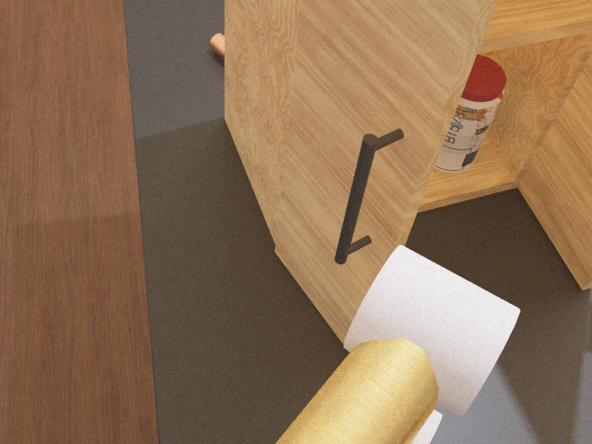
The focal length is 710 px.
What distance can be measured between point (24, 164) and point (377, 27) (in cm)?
165.7

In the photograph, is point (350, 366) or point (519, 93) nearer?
point (350, 366)

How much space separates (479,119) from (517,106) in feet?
0.257

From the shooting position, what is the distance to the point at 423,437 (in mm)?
519

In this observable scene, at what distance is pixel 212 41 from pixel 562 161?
1.712 ft

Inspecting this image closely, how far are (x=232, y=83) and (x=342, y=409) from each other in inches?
23.57

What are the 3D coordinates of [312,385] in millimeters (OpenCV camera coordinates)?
(18, 178, 768)

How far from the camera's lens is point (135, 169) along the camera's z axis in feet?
6.439

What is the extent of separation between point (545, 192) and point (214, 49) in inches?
20.17

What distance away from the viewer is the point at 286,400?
29.77 inches

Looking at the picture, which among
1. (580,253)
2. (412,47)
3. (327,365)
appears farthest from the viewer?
(580,253)

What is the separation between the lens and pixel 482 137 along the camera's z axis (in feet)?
2.920

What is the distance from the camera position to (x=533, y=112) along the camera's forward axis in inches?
34.15

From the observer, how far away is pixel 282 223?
0.799 meters

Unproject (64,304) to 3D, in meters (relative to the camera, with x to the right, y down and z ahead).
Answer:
(-0.559, 0.199, 1.706)

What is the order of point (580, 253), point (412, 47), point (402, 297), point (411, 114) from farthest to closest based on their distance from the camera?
1. point (580, 253)
2. point (411, 114)
3. point (412, 47)
4. point (402, 297)

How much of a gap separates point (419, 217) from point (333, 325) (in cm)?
20.5

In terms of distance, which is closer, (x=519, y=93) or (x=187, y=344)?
(x=187, y=344)

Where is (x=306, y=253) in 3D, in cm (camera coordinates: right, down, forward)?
(1.2, 3.5, 77.5)

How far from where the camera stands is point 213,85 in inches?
40.18

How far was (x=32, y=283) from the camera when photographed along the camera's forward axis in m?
1.731

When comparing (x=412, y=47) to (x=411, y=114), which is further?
(x=411, y=114)

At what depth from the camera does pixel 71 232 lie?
71.87 inches
